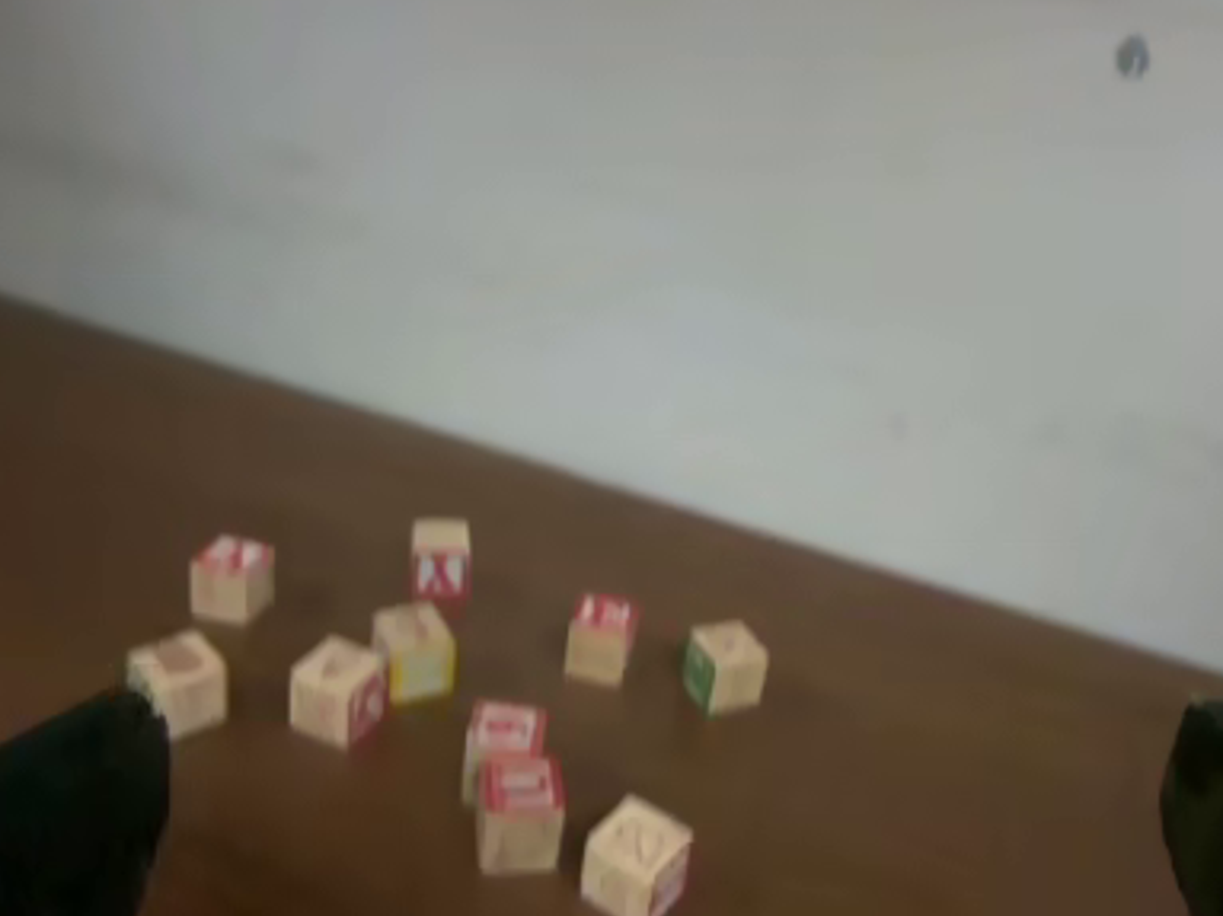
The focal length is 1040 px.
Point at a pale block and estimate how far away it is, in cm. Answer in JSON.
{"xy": [170, 668], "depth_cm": 43.9}
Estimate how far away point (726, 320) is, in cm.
67.1
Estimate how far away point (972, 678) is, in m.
0.58
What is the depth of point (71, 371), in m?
0.77
